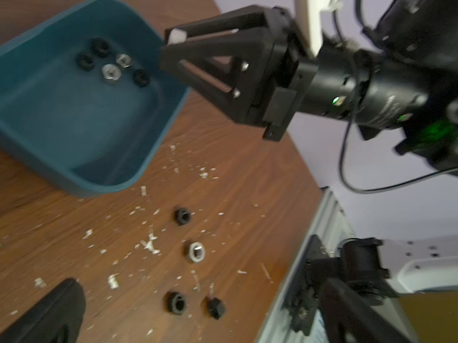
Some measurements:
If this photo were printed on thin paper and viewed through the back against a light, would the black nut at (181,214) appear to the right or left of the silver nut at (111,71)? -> left
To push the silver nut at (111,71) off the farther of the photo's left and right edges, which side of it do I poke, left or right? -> left
